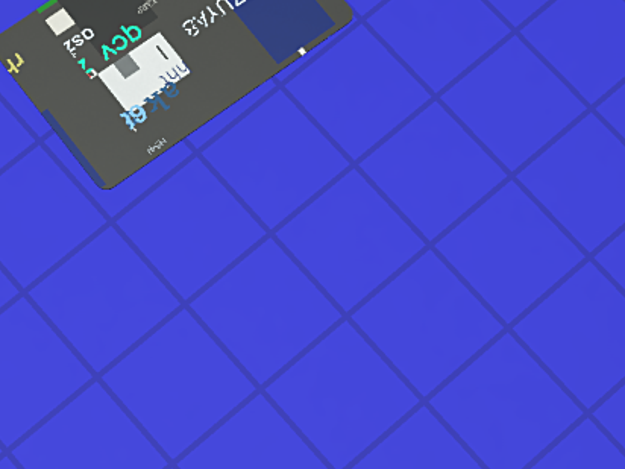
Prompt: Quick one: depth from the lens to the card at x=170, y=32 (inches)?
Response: 21.5

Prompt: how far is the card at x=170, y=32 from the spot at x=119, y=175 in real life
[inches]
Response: 1.7

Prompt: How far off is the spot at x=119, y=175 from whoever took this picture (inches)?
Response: 21.0

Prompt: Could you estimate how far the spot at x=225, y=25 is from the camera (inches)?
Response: 21.6

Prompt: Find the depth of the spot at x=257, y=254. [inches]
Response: 20.9

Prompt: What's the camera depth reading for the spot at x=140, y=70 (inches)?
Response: 21.4

